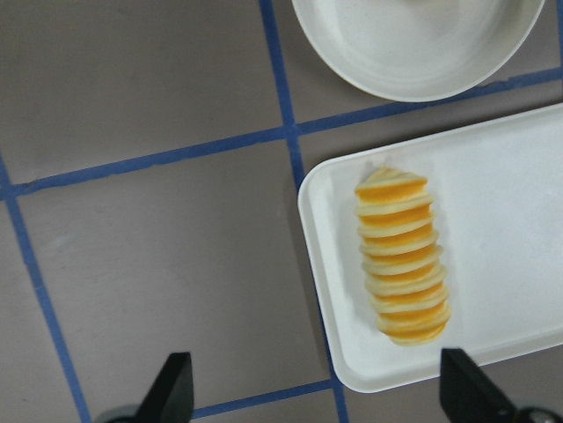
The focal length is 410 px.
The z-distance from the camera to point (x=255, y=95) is 33.0cm.
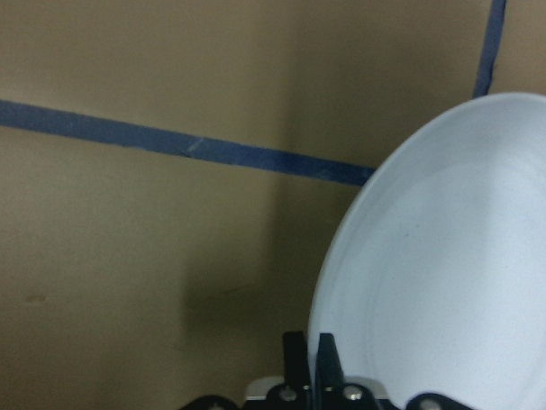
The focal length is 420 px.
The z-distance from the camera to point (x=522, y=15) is 21.8cm.
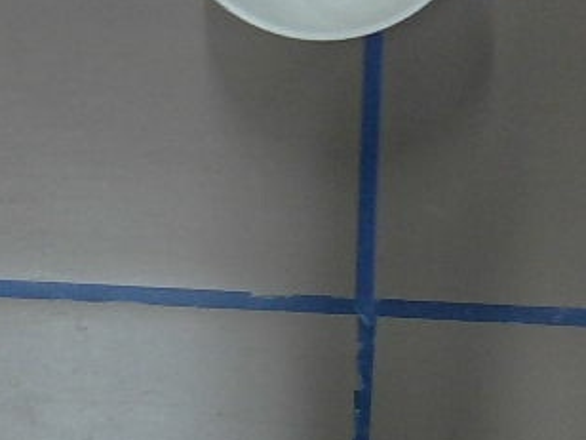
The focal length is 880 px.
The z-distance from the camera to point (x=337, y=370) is 49.3cm.
